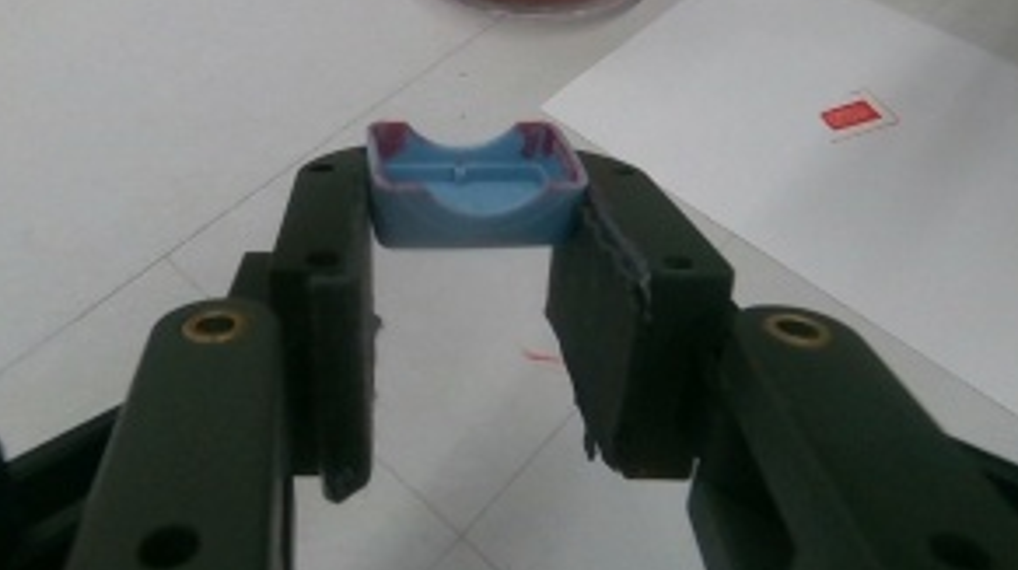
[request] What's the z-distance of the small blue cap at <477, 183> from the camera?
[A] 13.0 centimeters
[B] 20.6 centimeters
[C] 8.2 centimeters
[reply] C
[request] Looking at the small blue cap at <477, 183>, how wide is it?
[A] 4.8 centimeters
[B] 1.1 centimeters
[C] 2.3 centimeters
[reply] B
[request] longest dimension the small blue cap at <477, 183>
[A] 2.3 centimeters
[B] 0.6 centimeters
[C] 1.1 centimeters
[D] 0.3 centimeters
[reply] A
